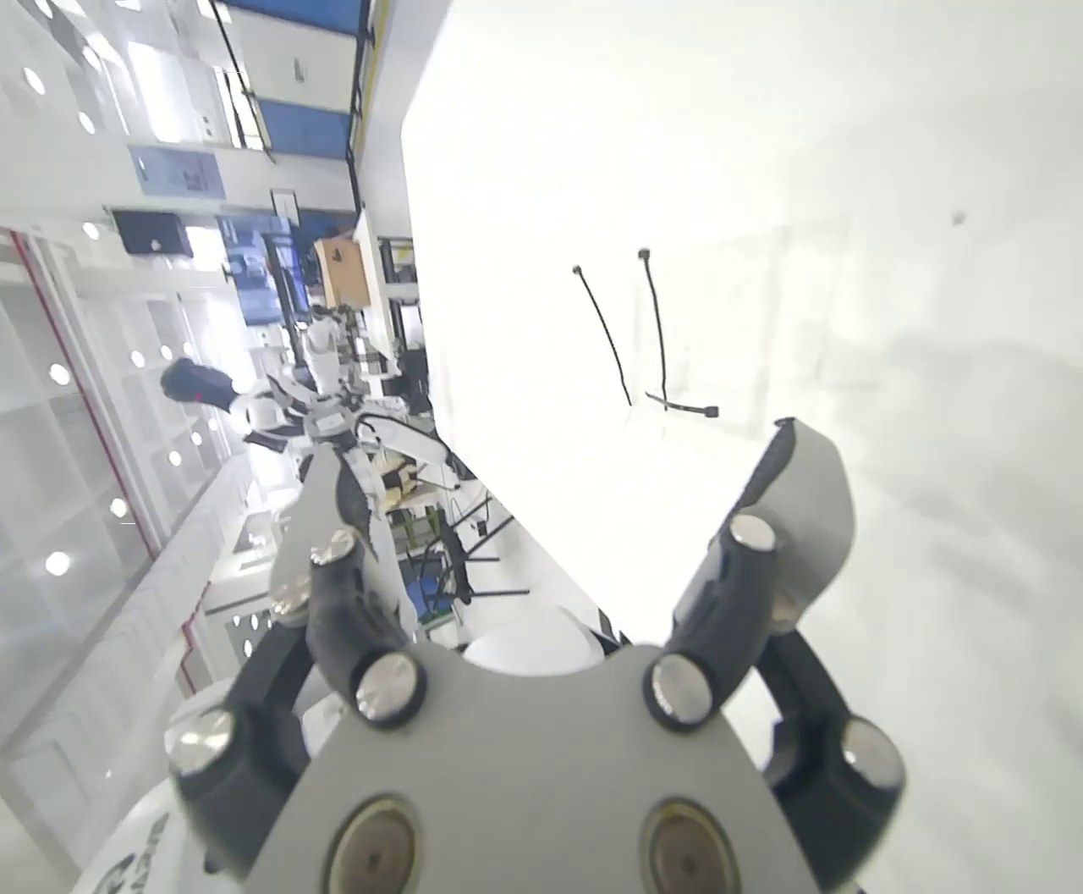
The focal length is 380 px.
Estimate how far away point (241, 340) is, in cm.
435.8
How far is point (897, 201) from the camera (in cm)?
12.6
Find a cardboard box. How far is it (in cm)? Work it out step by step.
Location: (340, 256)
Opposite edges: (335, 237), (348, 306)
Apparent size = √((348 − 335)² + (306 − 237)²) = 70 px
Actual size ≈ 33.6 cm
Distance = focal length × actual size ÷ apparent size = 380 × 33.6 ÷ 70 = 182.4 cm
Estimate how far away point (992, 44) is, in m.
0.101
